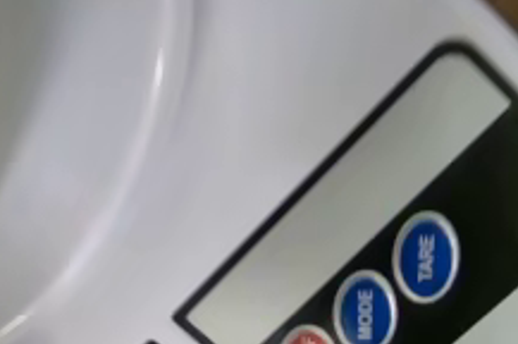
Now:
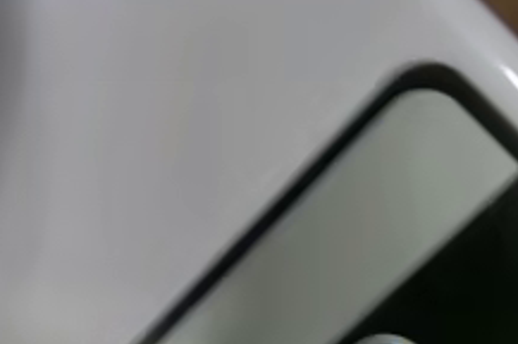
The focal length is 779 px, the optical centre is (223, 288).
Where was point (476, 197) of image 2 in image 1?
[482, 122]
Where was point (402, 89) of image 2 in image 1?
[440, 53]
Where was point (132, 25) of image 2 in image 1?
[276, 16]
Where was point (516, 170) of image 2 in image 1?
[507, 104]
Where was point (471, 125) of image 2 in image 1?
[479, 78]
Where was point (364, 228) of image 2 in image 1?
[413, 142]
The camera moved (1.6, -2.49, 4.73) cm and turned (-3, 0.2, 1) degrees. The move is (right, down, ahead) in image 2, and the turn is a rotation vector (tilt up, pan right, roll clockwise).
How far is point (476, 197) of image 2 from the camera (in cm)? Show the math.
In image 1: (482, 122)
Lens distortion: small
Without the rotation = (482, 122) rotated by (3, -0.2, -1) degrees = (479, 75)
Disparity in y = 75 - 197 = -122 px
Pixels from centre = 75 - 288 = -213 px
Depth = (focal length × move down - pixels from centre × move ahead) / disparity = (779 × (-2.49) - (-213) × 4.73) / (-122) = (-1939.71 - (-1007.49)) / (-122) = -932.22 / (-122) = 7.6 cm
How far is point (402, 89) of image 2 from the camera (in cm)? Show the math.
In image 1: (440, 53)
Lens distortion: small
Without the rotation = (440, 53) rotated by (3, -0.2, -1) degrees = (436, 4)
Disparity in y = 4 - 89 = -85 px
Pixels from centre = 4 - 288 = -284 px
Depth = (focal length × move down - pixels from centre × move ahead) / disparity = (779 × (-2.49) - (-284) × 4.73) / (-85) = (-1939.71 - (-1343.32)) / (-85) = -596.39 / (-85) = 7.0 cm
